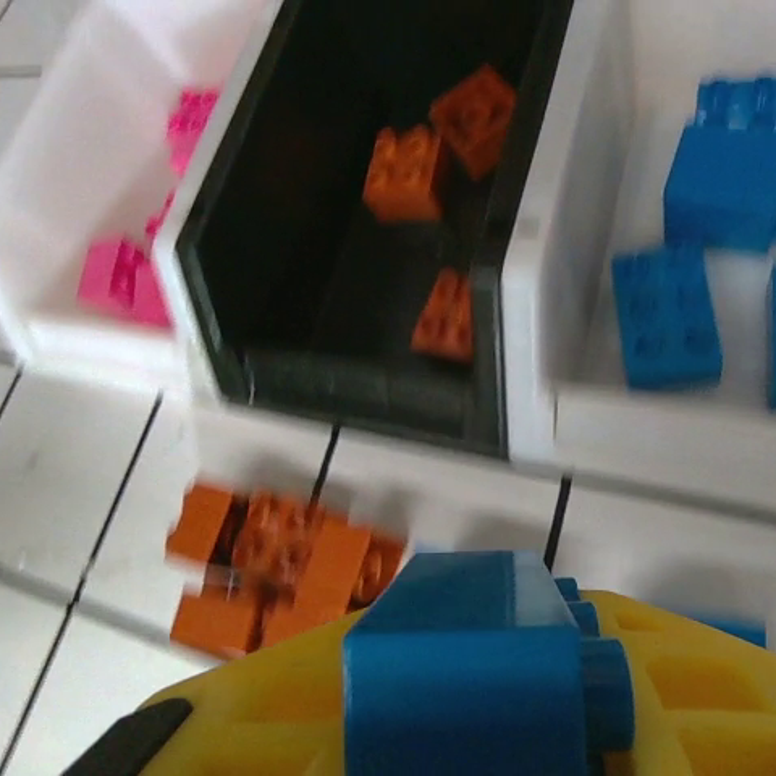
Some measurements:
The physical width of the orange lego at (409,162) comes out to 1.3 in.
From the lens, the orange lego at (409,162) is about 10.8 in away.
